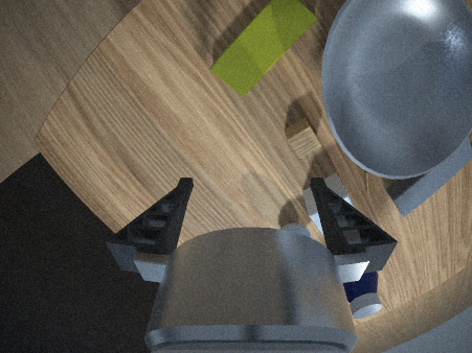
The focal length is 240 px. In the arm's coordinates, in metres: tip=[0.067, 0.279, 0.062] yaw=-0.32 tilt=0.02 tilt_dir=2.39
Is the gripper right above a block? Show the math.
Block: at (302, 138)
Where the gripper would land: (252, 141)
Offset right in the picture ~ 0.042 m
Offset up in the picture ~ 0.013 m
Picture right, in the arm's axes = (cos(yaw), sin(yaw)) = (cos(-0.32), sin(-0.32)) = (0.949, -0.315)
Picture up, in the arm's axes = (-sin(yaw), cos(yaw)) = (0.315, 0.949)
Move = offset right * picture right + offset up * picture up = 0.042 * (0.949, -0.315) + 0.013 * (0.315, 0.949) = (0.044, -0.001) m
Goal = tip + move = (0.067, 0.279) + (0.044, -0.001) = (0.111, 0.278) m
Distance to move = sqrt(0.044**2 + (-0.001)**2) = 0.044 m
Lined up (within 0.02 m)? 0.044 >= 0.02, so no
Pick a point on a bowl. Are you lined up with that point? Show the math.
Bowl: at (403, 74)
Where the gripper would land: (252, 141)
Offset right in the picture ~ 0.141 m
Offset up in the picture ~ 0.072 m
Picture right, in the arm's axes = (cos(yaw), sin(yaw)) = (cos(-0.32), sin(-0.32)) = (0.949, -0.315)
Picture up, in the arm's axes = (-sin(yaw), cos(yaw)) = (0.315, 0.949)
Move = offset right * picture right + offset up * picture up = 0.141 * (0.949, -0.315) + 0.072 * (0.315, 0.949) = (0.156, 0.024) m
Goal = tip + move = (0.067, 0.279) + (0.156, 0.024) = (0.223, 0.303) m
Distance to move = sqrt(0.156**2 + 0.024**2) = 0.158 m
Lined up (within 0.02 m)? 0.158 >= 0.02, so no
